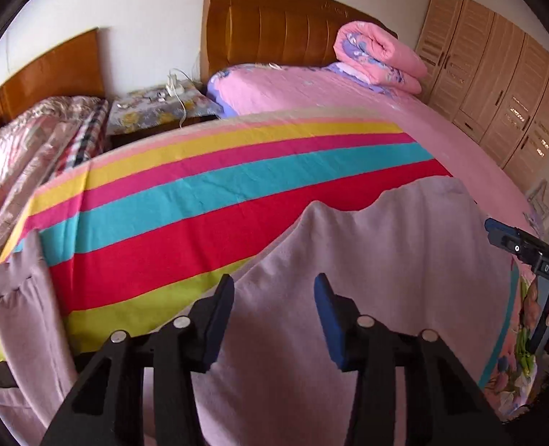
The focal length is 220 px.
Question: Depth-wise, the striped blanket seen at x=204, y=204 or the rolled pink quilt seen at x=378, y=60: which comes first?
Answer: the striped blanket

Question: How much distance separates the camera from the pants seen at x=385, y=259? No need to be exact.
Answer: 21 cm

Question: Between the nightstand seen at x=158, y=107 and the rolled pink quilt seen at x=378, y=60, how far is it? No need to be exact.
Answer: 124 cm

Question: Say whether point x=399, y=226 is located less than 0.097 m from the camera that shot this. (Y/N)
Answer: N

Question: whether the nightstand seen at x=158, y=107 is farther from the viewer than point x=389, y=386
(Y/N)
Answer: Y

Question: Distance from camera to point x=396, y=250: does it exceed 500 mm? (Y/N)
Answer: N

